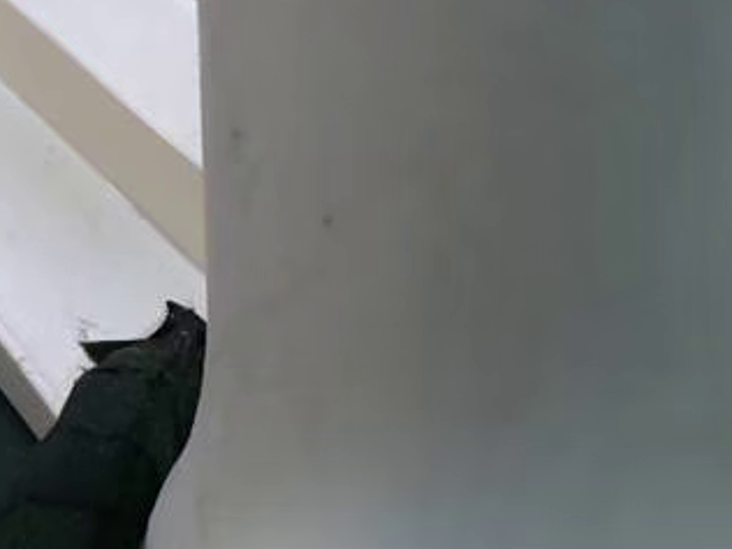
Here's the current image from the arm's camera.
1. What is the depth value of the spot at pixel (x=406, y=5)? A rough figure will do.
Relative to the camera, the spot at pixel (x=406, y=5) sits at a depth of 52 millimetres.
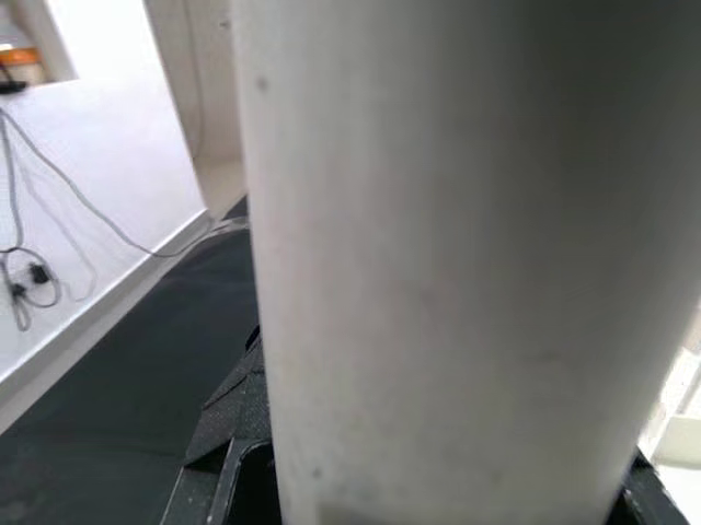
2. What is the depth value of the spot at pixel (x=363, y=284)? A rough figure will do.
Relative to the camera, the spot at pixel (x=363, y=284) sits at a depth of 49 millimetres.
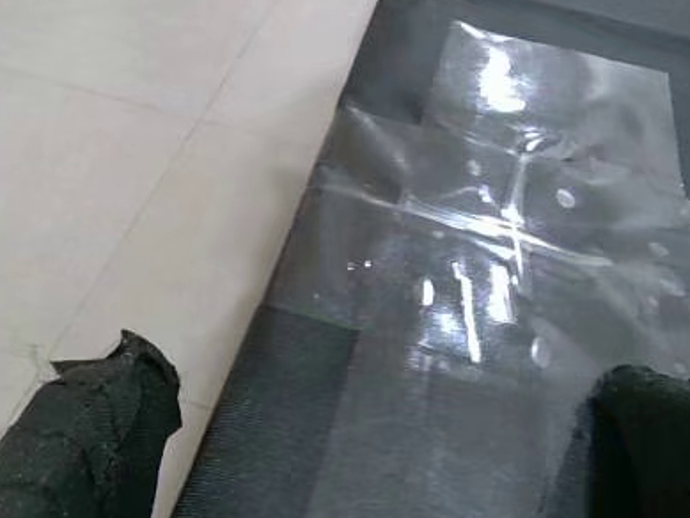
3. What is the depth value of the spot at pixel (x=611, y=309)? A rough figure will do.
Relative to the camera, the spot at pixel (x=611, y=309) sits at a depth of 130 millimetres.
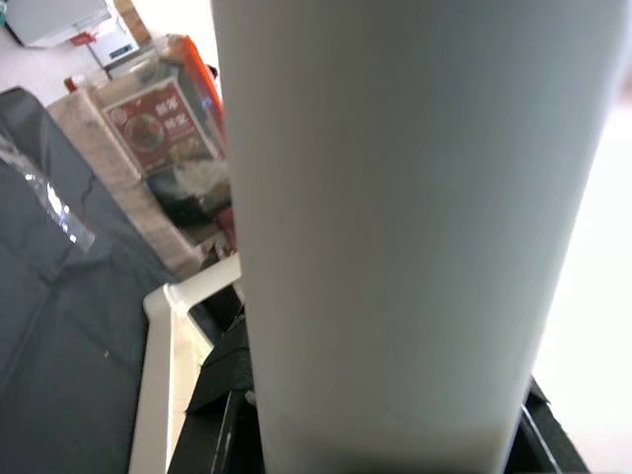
4. What is the depth value of the spot at pixel (x=139, y=433)? A rough figure will do.
Relative to the camera, the spot at pixel (x=139, y=433) sits at a depth of 351 millimetres.
